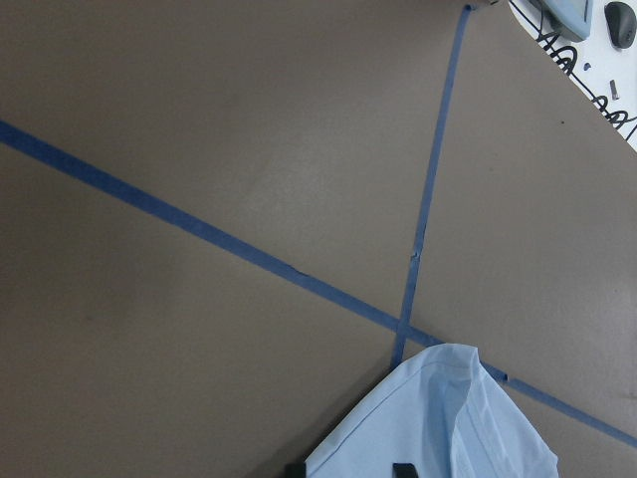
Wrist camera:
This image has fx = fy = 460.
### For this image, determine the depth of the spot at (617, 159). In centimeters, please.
Depth: 62.0 centimeters.

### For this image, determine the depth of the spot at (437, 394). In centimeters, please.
Depth: 34.6 centimeters.

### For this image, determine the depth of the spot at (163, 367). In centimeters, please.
Depth: 23.8 centimeters.

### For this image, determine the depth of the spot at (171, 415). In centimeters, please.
Depth: 23.6 centimeters.

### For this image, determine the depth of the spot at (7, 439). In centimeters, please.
Depth: 19.6 centimeters.

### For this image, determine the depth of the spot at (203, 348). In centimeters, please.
Depth: 25.2 centimeters.

